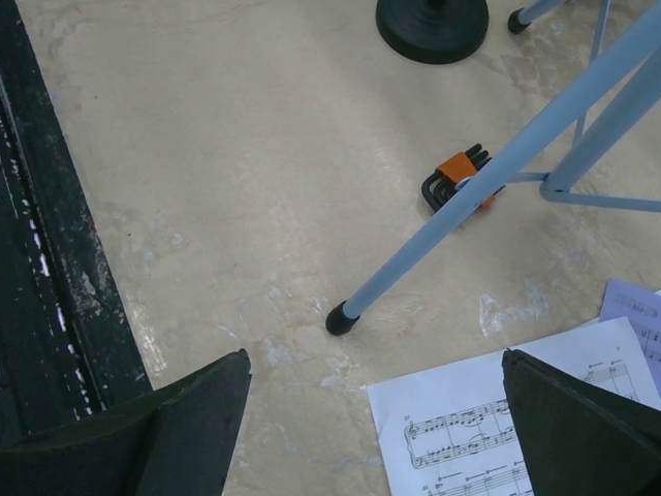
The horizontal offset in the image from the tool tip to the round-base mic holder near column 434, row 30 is 5.5cm to the right.
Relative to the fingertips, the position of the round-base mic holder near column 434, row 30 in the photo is higher.
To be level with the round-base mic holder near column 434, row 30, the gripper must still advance 36.3cm.
